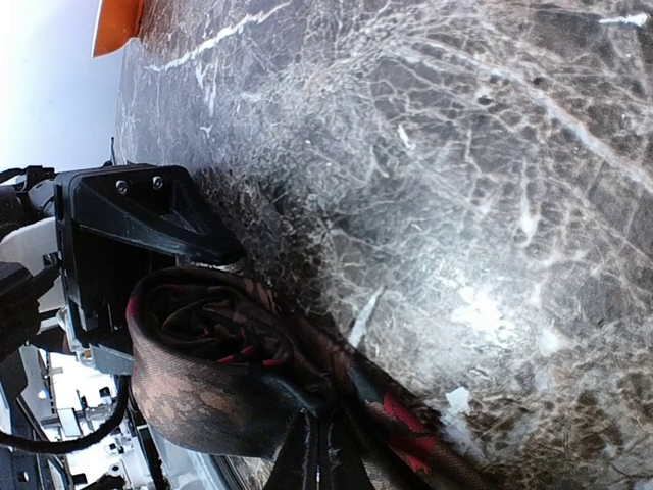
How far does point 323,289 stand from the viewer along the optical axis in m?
0.099

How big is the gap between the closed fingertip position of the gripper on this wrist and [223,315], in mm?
43

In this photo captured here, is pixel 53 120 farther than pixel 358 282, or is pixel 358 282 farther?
pixel 53 120

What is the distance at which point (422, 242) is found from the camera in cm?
7.0

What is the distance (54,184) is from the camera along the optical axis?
136 mm

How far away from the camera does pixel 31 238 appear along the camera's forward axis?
0.450 ft

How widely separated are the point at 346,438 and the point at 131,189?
0.441 feet

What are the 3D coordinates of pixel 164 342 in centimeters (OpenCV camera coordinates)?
(-4.4, 2.8, 9.1)

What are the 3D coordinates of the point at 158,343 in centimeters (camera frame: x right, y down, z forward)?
(-4.5, 2.8, 8.9)

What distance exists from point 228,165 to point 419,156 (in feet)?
0.314

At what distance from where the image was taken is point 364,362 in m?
0.088

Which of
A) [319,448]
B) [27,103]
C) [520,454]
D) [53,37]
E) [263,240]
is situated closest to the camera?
[520,454]

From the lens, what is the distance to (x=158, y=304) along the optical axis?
10.6cm

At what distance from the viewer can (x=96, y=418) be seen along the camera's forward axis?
2.454 meters

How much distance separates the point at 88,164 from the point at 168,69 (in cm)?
51.7

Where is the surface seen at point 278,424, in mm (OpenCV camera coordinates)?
(-11, 50, 89)

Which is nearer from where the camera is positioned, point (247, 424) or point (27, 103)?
point (247, 424)

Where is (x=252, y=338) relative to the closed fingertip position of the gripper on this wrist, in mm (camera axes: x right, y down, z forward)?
(-19, -25, 6)

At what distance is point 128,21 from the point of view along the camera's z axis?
326 mm

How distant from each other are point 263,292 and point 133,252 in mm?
90

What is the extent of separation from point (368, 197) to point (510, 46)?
4.6 centimetres

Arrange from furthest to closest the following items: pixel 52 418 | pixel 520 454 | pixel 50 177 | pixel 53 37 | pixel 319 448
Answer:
pixel 52 418, pixel 53 37, pixel 50 177, pixel 319 448, pixel 520 454

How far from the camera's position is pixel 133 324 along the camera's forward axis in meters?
0.095

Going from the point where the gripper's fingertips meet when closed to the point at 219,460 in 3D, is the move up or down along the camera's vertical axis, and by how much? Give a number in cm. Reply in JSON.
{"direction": "down", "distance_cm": 10.6}

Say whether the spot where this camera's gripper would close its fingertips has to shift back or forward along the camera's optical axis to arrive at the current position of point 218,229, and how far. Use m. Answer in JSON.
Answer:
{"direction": "forward", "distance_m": 0.040}

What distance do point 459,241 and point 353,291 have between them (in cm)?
3.4
